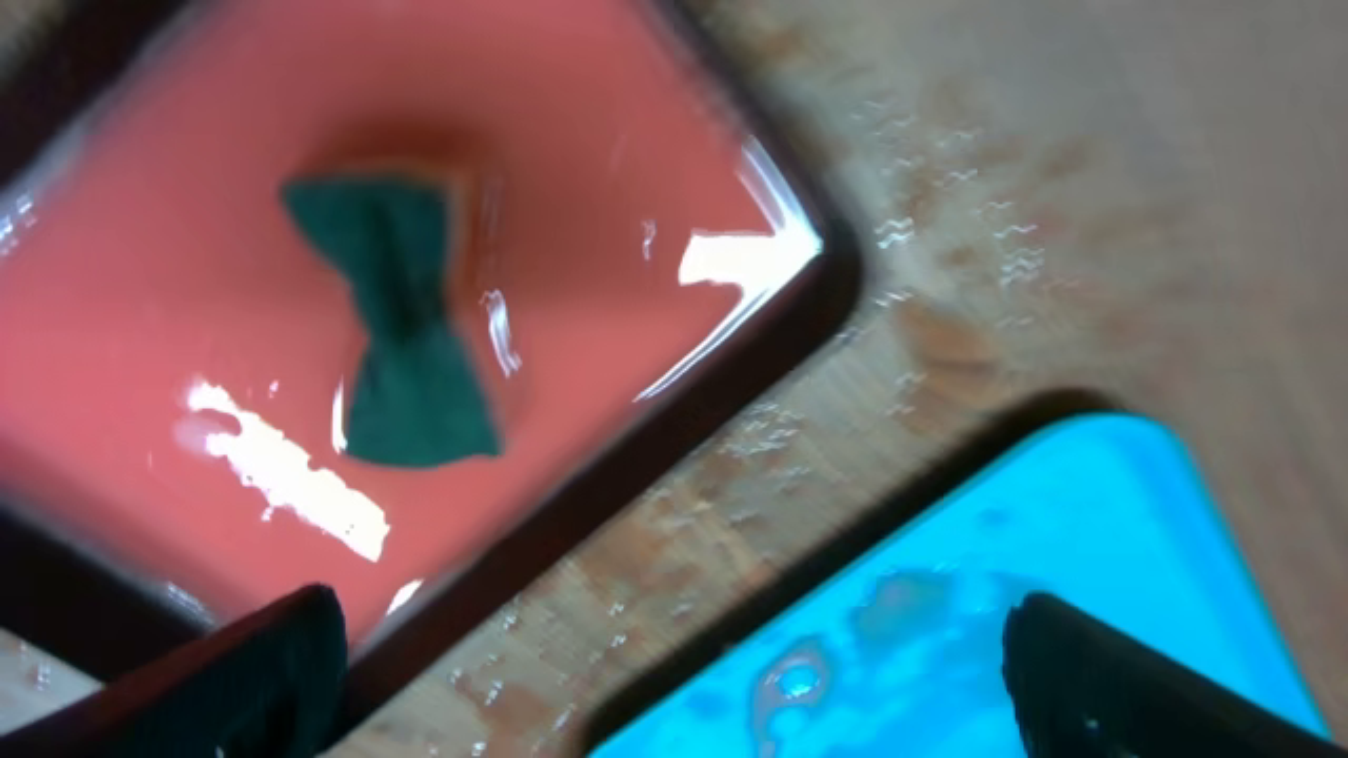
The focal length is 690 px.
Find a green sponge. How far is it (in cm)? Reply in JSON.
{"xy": [371, 217], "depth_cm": 18.2}
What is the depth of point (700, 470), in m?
0.261
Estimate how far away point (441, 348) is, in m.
0.204
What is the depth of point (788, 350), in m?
0.217
